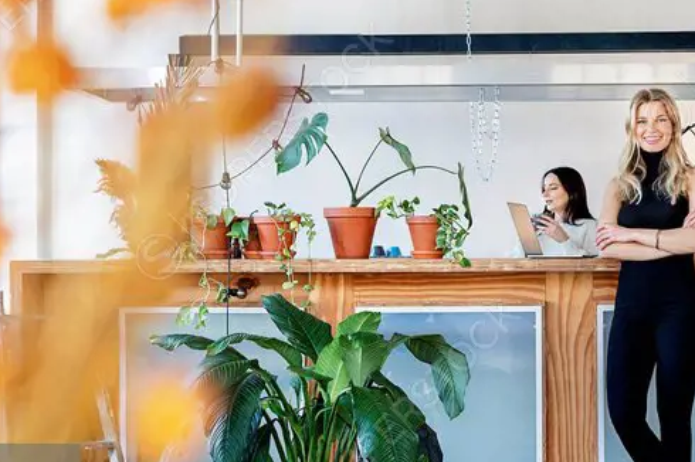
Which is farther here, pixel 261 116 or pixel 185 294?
pixel 185 294

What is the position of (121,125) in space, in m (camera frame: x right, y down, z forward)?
(-1.15, -0.54, 6.93)

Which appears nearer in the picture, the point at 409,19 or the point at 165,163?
the point at 165,163

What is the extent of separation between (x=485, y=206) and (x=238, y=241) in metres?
2.56

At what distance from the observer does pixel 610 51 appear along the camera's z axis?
6743 mm

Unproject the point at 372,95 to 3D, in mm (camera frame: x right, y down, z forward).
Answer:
(99, -541, 5418)

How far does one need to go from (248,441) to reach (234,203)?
10.9ft

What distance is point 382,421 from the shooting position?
3556mm

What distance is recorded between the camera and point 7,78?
6751 mm

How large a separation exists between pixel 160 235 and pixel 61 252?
257cm

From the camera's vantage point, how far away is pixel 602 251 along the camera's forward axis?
12.9ft

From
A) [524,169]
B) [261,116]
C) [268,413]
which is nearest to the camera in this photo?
[261,116]

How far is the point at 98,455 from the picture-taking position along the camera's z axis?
4.48 metres

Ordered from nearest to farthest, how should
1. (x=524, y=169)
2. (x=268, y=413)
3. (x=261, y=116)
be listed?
(x=261, y=116) → (x=268, y=413) → (x=524, y=169)

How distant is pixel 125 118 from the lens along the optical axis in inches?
273

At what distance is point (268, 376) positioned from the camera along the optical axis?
385cm

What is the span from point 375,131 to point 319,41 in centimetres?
53

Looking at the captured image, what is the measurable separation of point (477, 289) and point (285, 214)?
2.23 feet

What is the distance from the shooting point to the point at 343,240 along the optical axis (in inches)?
179

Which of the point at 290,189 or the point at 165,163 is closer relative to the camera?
the point at 165,163

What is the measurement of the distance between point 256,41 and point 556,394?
3040mm

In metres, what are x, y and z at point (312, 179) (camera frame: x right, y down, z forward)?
(-0.17, -0.26, 6.86)

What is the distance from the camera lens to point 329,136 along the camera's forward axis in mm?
6803
